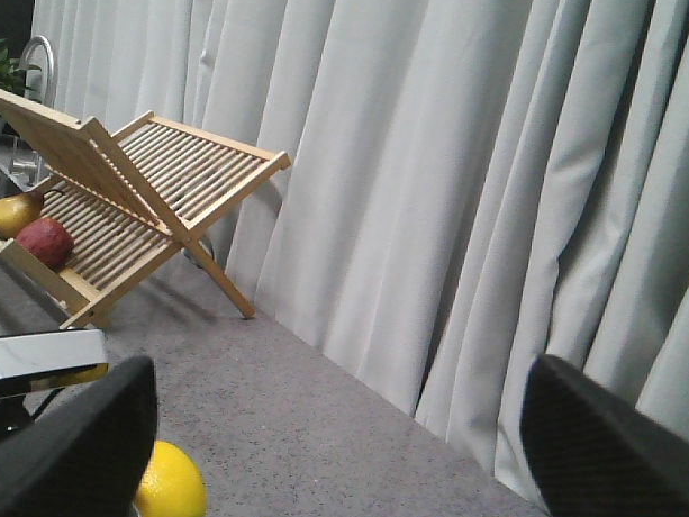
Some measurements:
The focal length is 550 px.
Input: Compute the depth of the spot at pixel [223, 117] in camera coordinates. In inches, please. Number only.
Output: 40.5
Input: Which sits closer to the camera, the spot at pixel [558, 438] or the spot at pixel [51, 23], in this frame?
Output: spot at pixel [558, 438]
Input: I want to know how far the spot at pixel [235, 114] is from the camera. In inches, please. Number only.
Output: 40.3
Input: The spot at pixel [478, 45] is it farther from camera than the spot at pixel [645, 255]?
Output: Yes
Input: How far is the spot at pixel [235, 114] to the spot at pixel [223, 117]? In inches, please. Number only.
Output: 1.0
